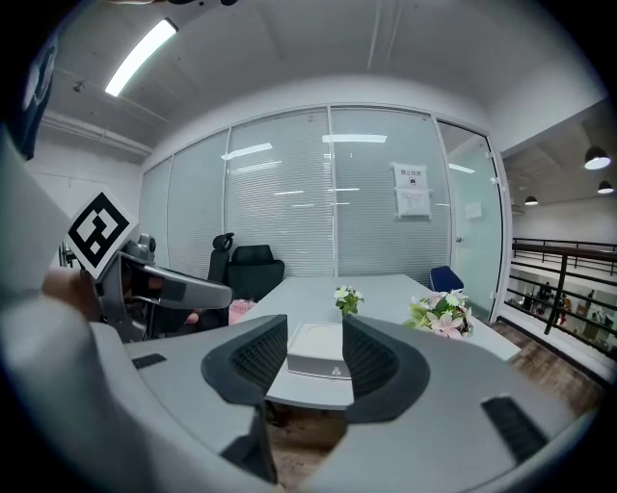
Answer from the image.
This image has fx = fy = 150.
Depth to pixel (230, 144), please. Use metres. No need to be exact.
1.31 metres
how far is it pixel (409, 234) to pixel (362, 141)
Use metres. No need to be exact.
0.94 metres
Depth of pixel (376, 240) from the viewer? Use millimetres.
1159 millimetres
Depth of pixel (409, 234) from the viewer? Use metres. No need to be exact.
1.12 metres
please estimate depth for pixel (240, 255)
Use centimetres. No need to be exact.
115 centimetres
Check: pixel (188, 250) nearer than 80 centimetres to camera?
No
